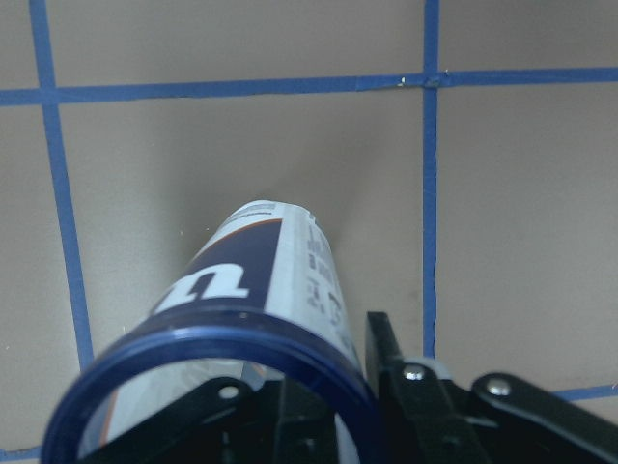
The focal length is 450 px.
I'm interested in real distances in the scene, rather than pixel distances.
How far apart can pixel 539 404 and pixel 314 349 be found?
0.051 m

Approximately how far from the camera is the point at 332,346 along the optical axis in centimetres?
11.5

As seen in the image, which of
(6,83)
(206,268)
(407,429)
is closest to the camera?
(407,429)

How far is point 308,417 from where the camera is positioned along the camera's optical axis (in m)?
0.092

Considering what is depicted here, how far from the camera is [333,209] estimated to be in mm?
312

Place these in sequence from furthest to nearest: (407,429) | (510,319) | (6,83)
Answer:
(510,319), (6,83), (407,429)

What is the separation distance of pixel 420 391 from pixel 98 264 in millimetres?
262

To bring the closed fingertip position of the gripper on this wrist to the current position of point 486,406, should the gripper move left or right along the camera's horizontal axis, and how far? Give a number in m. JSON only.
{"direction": "right", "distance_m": 0.027}

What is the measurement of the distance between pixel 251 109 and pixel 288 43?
0.160 ft

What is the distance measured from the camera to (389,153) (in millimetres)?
310

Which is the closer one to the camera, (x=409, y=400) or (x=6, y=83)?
(x=409, y=400)

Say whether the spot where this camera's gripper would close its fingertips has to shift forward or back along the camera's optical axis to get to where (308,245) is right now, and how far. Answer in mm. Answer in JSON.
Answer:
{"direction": "forward", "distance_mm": 46}

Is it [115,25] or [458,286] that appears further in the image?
[458,286]

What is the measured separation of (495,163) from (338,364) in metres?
0.255

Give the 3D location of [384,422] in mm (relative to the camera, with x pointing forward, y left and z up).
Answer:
(112, -17, -48)

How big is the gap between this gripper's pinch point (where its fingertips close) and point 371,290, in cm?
16.9

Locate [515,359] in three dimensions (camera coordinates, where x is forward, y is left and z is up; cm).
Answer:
(34.6, -15.2, -9.9)

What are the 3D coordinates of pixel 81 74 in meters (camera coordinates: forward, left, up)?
(0.282, 0.148, 0.097)

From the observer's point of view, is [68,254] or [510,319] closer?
[68,254]

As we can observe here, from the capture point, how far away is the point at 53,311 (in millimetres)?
306

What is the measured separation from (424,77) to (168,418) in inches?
10.69

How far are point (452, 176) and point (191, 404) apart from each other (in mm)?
260

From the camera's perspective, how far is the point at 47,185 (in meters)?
0.291

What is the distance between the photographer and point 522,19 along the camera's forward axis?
0.997ft

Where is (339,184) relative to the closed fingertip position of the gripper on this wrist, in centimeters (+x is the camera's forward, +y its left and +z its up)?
(15.1, -0.4, 7.0)

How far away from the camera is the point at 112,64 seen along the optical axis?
0.283 meters

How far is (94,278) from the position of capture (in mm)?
305
